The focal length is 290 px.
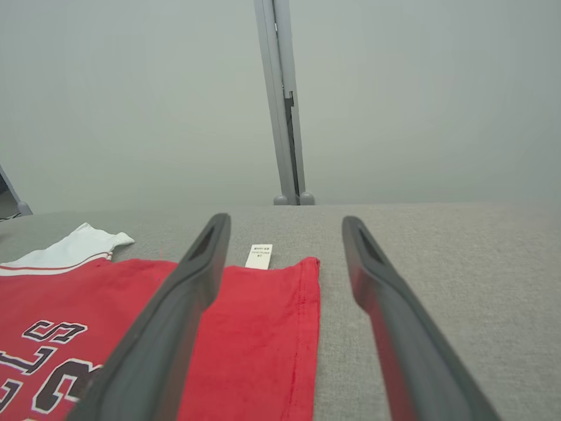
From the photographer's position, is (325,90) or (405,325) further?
(325,90)

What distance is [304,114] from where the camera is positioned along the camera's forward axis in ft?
2.196

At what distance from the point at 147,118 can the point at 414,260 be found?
2.389 feet

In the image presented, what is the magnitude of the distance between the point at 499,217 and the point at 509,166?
1.155 ft

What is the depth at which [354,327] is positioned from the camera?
23.8 cm

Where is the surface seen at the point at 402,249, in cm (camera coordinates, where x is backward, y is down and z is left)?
(-32.0, 4.5, -13.8)

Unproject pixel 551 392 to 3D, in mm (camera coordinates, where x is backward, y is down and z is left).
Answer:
(-175, 122, -181)

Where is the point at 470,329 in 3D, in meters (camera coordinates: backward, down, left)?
(-0.223, 0.096, -0.154)

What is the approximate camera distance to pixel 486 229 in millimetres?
340

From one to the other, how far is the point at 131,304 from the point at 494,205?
479mm

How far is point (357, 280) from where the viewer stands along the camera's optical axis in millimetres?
85

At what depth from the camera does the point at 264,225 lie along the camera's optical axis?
409mm

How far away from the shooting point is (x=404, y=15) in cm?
53.0

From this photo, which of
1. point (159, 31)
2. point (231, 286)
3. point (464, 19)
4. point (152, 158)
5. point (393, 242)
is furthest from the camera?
point (152, 158)

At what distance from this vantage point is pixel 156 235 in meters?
0.419

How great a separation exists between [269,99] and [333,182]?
0.852 ft

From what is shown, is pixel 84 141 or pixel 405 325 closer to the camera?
pixel 405 325

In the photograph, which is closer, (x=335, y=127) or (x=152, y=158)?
(x=335, y=127)

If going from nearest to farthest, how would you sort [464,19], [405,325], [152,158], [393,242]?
1. [405,325]
2. [393,242]
3. [464,19]
4. [152,158]

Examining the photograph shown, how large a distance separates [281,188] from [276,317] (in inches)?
21.08

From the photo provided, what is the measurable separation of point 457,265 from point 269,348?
20.7cm

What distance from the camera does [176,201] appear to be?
85.7cm

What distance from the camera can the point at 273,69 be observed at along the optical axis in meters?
0.629
